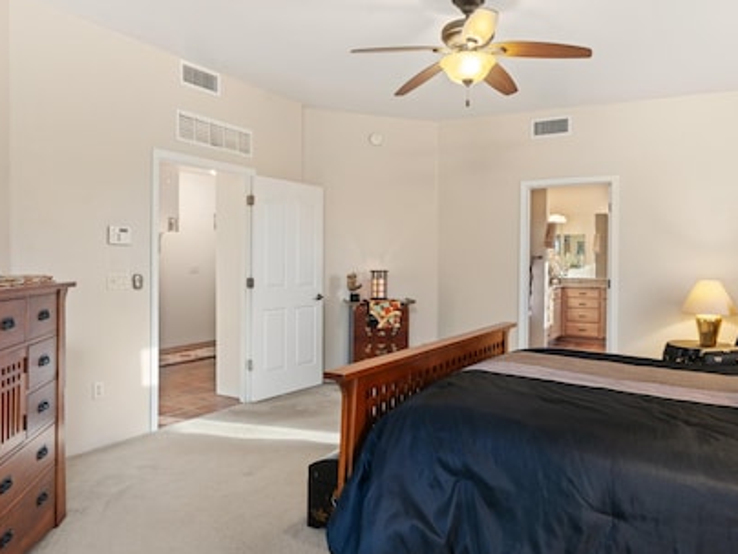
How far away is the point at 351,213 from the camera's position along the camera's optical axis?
5.77m

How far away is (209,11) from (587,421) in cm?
325

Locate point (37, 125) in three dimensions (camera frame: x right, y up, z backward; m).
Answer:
(-2.01, 0.92, -3.58)

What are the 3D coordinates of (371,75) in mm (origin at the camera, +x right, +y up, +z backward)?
(37, 1628, -4592)

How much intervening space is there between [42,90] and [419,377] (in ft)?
9.84

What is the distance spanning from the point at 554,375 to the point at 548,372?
0.16 feet

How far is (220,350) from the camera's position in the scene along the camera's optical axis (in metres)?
5.23

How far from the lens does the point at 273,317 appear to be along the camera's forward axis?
5.05 metres

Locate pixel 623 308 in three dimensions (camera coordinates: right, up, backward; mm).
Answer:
(2376, -292, -5051)

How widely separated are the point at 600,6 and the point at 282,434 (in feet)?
11.3

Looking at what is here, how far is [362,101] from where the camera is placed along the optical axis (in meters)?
5.29

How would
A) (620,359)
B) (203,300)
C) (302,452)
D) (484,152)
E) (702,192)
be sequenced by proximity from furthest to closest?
(203,300), (484,152), (702,192), (302,452), (620,359)

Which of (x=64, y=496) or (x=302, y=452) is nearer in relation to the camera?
(x=64, y=496)

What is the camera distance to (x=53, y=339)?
258 centimetres

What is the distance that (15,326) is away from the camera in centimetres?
220

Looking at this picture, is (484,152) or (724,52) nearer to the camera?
(724,52)

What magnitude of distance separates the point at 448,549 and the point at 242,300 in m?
3.59

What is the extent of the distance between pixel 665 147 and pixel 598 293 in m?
3.50

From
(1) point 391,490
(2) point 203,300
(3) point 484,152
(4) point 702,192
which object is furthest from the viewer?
(2) point 203,300

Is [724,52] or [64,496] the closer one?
[64,496]

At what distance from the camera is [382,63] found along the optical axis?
14.1 ft

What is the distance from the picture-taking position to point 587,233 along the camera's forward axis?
8783mm

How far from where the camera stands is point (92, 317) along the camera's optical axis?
12.6ft
